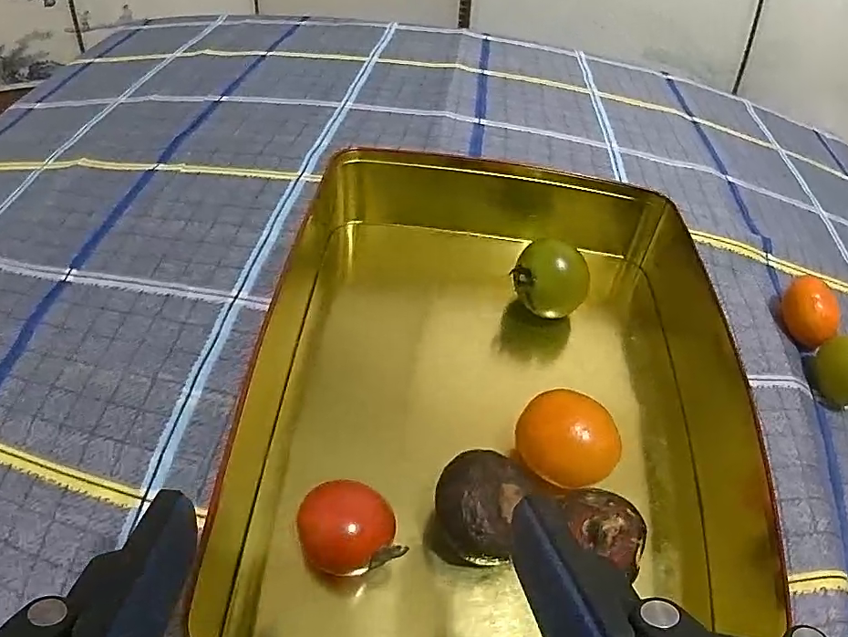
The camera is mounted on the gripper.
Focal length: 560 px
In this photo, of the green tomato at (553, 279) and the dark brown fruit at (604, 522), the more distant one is the green tomato.
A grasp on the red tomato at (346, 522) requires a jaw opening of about 3.1cm.
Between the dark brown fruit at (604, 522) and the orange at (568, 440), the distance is 3.1cm.
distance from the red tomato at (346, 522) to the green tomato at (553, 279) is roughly 14.1cm
